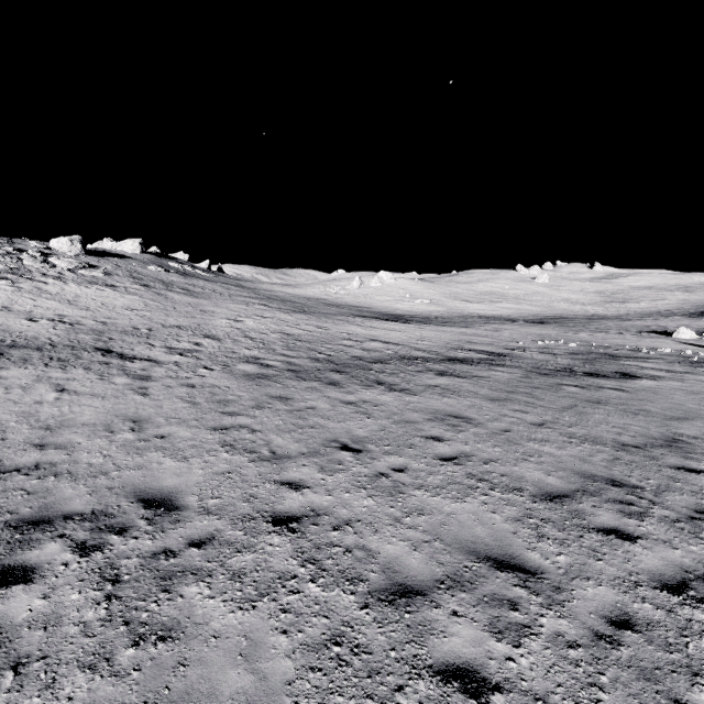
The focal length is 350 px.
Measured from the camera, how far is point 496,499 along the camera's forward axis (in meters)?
6.82

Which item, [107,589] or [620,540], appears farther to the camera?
[620,540]

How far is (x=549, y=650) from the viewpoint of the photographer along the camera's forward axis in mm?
4047

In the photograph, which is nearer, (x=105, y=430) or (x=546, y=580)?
(x=546, y=580)

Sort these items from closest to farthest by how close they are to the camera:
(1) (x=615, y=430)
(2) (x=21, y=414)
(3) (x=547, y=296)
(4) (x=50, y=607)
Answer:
(4) (x=50, y=607) → (2) (x=21, y=414) → (1) (x=615, y=430) → (3) (x=547, y=296)

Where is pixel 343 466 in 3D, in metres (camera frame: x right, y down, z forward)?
(-0.18, 2.52, 7.73)

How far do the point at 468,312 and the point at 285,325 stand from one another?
36.5 meters

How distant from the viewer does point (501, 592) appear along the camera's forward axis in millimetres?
4781

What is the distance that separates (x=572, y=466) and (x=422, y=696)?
6.50 metres

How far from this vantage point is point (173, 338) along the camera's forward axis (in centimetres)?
1936

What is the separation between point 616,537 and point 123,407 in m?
12.1

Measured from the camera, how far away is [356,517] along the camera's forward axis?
6.12 meters

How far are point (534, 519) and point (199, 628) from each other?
5498mm

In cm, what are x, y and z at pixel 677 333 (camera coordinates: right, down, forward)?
(2919, -163, 3161)

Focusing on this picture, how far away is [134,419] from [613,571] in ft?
35.4

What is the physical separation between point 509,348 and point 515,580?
67.6 ft

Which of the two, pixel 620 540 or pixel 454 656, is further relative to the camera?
pixel 620 540

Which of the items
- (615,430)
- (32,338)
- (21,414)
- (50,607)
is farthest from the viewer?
(32,338)

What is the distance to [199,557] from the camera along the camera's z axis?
16.8 feet

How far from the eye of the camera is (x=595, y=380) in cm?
1623

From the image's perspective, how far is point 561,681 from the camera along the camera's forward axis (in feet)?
12.3

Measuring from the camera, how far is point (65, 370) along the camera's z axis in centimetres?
1312

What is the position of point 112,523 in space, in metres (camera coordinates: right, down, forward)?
(-3.87, 2.77, 5.70)
